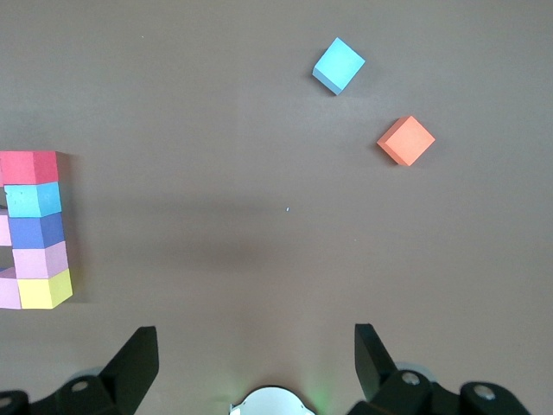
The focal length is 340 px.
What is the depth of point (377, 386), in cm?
11.7
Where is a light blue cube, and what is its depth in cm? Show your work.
Position in the image: (339, 65)
Edges: (323, 84), (351, 49)
Size in pixels = sqrt((351 - 323)**2 + (84 - 49)**2) = 45 px
Actual size ~ 7.1 cm
Depth = focal length * actual size / size in pixels = 340 * 7.1 / 45 = 53.6 cm
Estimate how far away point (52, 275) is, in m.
0.640
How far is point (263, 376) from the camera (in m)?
0.719
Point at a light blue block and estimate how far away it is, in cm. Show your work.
Position in the image: (29, 201)
Edges: (32, 185), (34, 217)
Size in pixels = sqrt((34 - 32)**2 + (217 - 185)**2) = 32 px
Actual size ~ 5.8 cm
Depth = focal length * actual size / size in pixels = 340 * 5.8 / 32 = 61.6 cm
